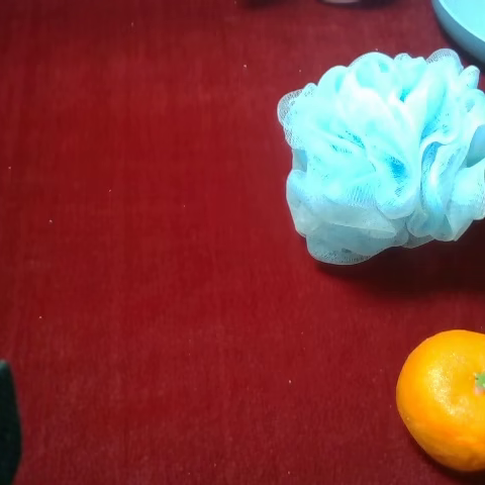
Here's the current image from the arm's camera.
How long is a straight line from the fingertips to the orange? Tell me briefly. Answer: The orange sits 22.0 centimetres from the gripper's fingertips.
